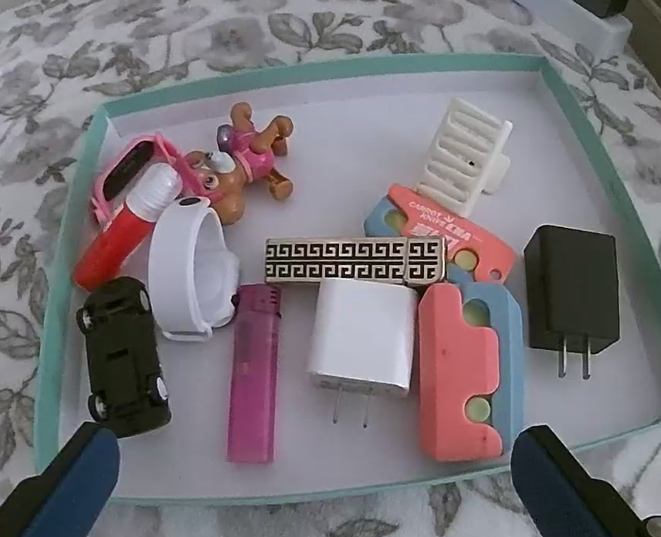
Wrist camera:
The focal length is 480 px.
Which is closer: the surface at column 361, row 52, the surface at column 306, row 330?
the surface at column 306, row 330
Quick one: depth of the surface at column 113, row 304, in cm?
20.4 cm
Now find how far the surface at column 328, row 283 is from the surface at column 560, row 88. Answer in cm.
20.2 cm
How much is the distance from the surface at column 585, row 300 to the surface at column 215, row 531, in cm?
18.9 cm
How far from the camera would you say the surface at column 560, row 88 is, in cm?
26.3 cm
